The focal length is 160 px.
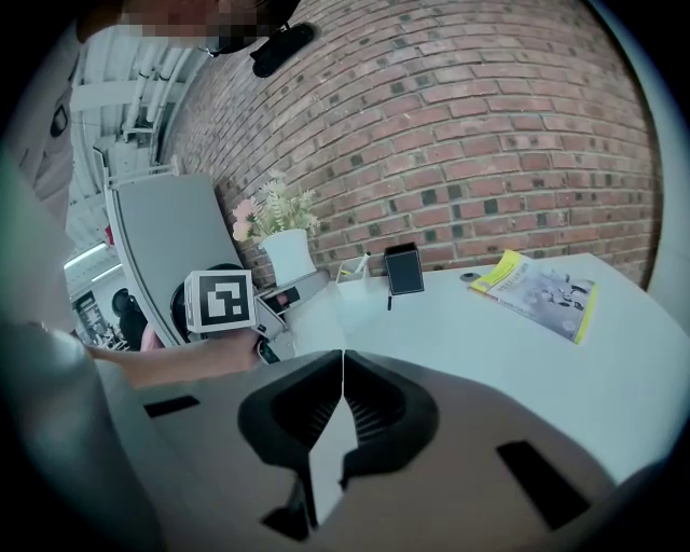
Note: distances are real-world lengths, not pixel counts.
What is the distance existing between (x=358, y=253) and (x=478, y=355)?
476 millimetres

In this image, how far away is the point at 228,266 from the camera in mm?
721

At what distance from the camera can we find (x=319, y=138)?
0.460m

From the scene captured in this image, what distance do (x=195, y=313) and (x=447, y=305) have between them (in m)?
0.427

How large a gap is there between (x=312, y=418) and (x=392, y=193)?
0.534m

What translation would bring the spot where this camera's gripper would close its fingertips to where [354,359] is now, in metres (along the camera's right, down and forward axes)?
(0.013, -0.001, -0.013)

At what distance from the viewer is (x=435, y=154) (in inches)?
14.22

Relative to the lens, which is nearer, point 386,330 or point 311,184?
point 386,330

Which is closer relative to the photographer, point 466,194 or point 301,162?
point 466,194

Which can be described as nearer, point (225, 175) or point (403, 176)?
point (403, 176)

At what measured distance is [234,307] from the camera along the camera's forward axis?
0.151 metres

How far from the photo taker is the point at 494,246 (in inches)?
15.38

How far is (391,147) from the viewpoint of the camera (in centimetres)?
39.7

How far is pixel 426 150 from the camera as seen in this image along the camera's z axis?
1.197ft

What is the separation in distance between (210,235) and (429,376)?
0.989 meters

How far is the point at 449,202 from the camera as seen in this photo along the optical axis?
403mm

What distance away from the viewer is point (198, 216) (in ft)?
2.067

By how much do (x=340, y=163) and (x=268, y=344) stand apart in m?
0.547

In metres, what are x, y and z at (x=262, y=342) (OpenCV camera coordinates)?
(-0.107, 0.088, 0.190)

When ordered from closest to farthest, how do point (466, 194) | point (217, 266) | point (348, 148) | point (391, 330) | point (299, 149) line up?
point (391, 330) < point (466, 194) < point (348, 148) < point (299, 149) < point (217, 266)

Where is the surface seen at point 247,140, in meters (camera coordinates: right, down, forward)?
(-0.453, -0.623, 0.562)

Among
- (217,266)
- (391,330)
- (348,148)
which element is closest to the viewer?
(391,330)

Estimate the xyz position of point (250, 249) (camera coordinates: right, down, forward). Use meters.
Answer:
(-0.542, -0.145, 0.856)

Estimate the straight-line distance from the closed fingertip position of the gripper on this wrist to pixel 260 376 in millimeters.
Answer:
53

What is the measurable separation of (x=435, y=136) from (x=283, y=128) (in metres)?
0.543

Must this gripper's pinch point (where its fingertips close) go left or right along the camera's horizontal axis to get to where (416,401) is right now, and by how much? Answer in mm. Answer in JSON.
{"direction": "right", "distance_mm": 35}

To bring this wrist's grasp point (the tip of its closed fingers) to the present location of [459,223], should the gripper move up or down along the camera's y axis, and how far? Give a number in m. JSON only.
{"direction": "up", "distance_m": 0.205}
